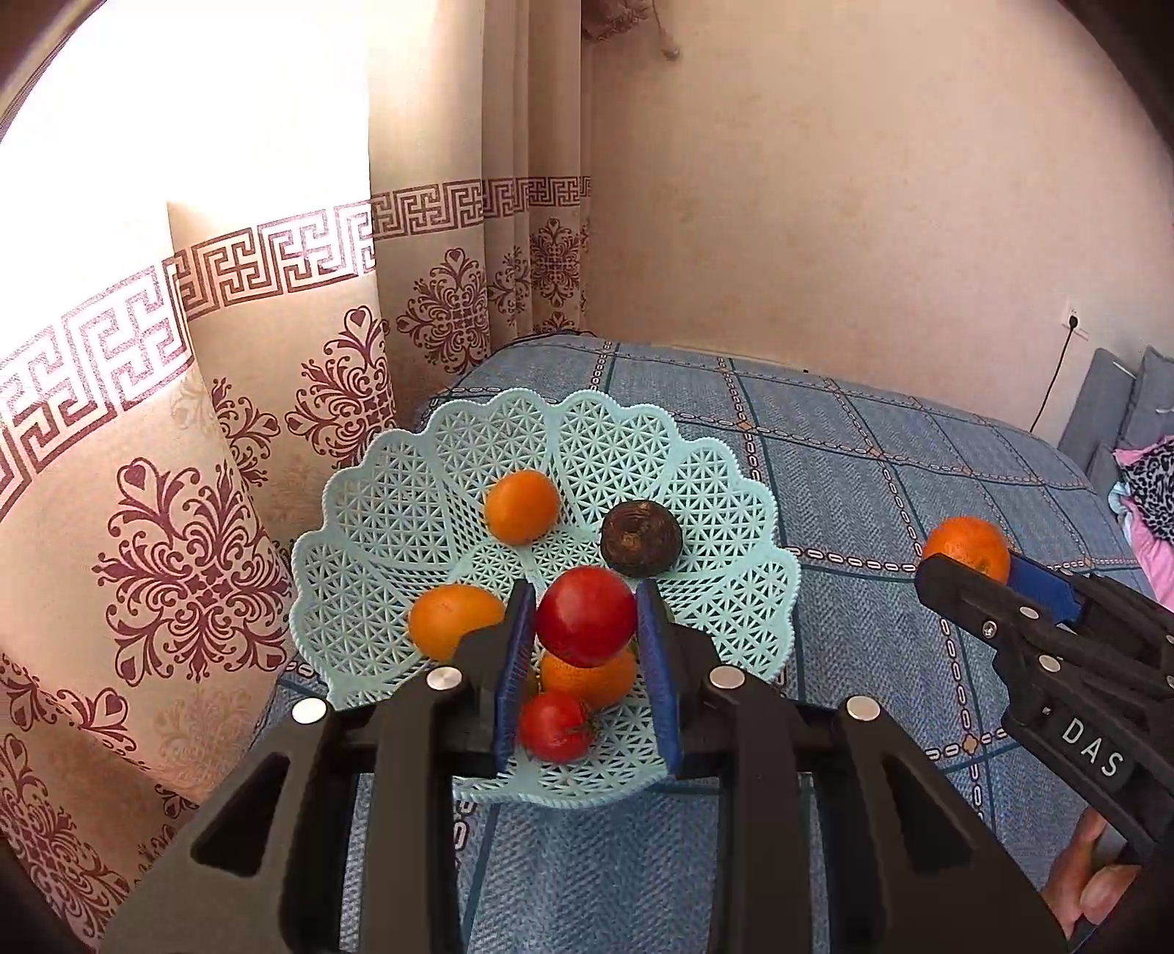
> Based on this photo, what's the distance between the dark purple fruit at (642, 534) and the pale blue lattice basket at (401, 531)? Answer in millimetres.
124
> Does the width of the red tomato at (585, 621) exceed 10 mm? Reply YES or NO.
YES.
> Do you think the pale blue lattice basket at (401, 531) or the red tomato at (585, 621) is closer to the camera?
red tomato
